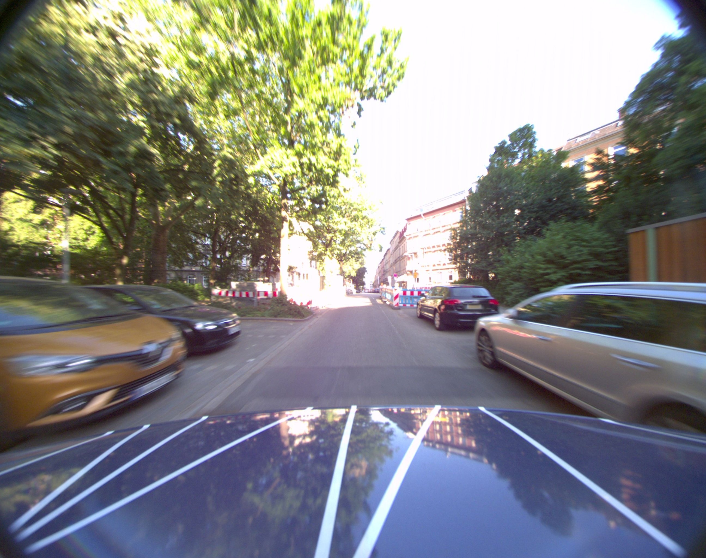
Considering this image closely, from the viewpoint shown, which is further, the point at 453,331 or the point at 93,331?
the point at 453,331

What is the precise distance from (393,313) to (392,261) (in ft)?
222

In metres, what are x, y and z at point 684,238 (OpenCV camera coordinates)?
(8.19, -1.08, 6.15)

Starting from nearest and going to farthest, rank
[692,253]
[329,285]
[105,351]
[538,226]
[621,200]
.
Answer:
[105,351] → [692,253] → [621,200] → [538,226] → [329,285]

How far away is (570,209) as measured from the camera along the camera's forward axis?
14.7 m

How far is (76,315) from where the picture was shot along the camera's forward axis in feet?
11.4

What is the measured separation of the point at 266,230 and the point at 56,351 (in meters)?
17.4

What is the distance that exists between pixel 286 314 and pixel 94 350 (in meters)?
7.27

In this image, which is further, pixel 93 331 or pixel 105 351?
pixel 93 331

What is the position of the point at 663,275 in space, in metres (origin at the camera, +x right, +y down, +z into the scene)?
(8.20, -0.16, 6.58)

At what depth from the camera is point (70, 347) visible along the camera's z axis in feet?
8.58

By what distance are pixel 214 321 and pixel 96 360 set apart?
2.81 m

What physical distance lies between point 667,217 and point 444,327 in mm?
10659

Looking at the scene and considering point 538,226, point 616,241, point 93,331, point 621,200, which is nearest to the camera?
point 93,331

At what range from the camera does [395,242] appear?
238 ft

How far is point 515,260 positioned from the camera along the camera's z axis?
13.1 meters

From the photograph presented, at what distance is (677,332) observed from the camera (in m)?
1.81

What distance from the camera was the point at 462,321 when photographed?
688 centimetres

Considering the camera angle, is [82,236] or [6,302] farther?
[82,236]

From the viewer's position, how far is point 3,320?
265cm

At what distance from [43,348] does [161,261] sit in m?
16.7

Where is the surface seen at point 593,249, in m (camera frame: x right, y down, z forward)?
(8.77, -1.17, 9.10)

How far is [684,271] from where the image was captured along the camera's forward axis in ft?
20.2
